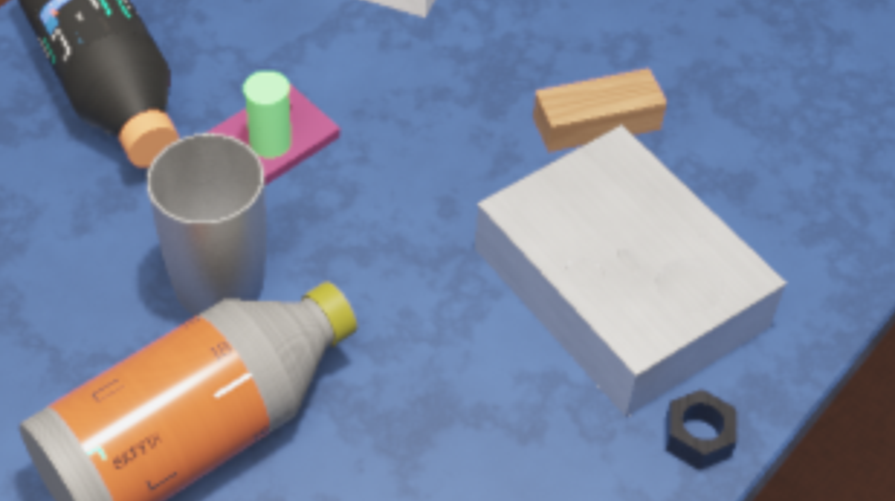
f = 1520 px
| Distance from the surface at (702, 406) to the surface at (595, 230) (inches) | 4.1 |
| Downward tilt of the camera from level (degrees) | 53 |
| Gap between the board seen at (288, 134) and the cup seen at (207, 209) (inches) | 1.5 |
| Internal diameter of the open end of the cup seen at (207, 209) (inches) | 2.2 |
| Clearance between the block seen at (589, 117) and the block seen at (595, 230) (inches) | 0.9 |
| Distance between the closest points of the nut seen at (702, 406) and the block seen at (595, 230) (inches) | 0.5 |
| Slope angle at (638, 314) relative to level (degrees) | 0 |
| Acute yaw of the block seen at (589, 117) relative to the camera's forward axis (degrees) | 70 |
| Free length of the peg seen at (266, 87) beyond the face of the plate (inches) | 1.8 |
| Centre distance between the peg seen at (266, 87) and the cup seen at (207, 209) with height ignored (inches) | 3.8 |
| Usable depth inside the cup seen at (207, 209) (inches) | 3.3 |
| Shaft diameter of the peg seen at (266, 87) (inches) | 0.9 |
